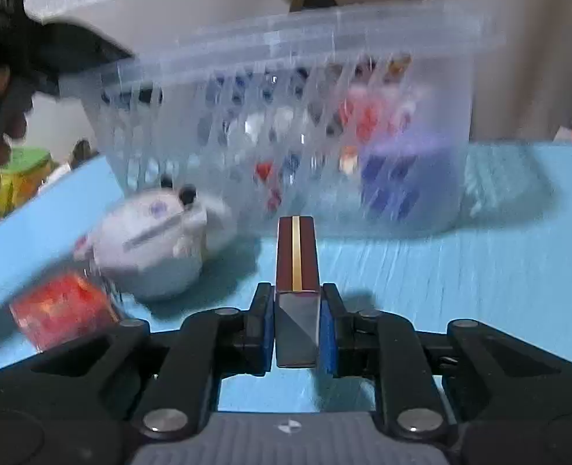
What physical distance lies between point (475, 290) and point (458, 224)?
0.064m

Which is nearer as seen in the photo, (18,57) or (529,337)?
(529,337)

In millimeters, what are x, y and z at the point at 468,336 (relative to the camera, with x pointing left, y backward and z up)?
(-38, -84, -22)

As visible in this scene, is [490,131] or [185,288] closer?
[185,288]

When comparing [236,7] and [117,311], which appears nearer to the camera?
[117,311]

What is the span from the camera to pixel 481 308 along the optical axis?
0.201 metres

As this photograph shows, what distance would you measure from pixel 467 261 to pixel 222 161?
0.156m

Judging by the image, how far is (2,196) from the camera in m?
0.953

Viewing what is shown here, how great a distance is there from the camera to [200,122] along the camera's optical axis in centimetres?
24.5

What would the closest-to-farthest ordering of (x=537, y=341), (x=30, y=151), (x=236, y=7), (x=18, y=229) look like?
(x=537, y=341) → (x=18, y=229) → (x=236, y=7) → (x=30, y=151)

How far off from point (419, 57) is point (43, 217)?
0.377m

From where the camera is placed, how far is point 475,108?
1.041 meters

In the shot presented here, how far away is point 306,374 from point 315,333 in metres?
0.073

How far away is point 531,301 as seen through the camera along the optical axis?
0.197 m

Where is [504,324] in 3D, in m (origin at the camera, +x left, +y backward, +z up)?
(-0.105, -0.189, -0.047)

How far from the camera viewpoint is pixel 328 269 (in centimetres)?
24.9

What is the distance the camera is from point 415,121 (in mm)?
214

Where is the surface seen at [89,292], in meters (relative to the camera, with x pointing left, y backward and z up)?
(0.106, -0.219, -0.034)

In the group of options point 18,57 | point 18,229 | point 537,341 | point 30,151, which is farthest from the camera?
point 30,151

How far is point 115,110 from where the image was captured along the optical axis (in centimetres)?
25.8

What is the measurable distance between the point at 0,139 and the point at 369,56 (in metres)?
0.222

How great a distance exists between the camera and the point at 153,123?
10.06 inches

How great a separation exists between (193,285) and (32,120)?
108.5 cm
